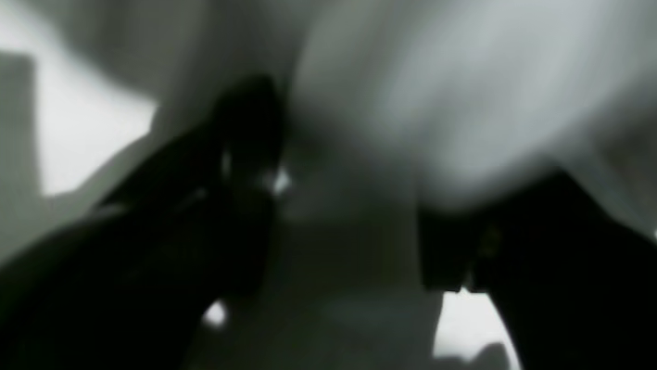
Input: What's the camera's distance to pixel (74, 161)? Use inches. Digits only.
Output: 3.9
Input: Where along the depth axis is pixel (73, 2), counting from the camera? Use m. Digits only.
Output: 0.099
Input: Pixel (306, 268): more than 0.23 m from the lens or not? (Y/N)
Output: N
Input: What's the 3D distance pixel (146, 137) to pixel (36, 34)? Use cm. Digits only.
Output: 2.8
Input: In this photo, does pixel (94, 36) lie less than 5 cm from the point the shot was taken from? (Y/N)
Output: N
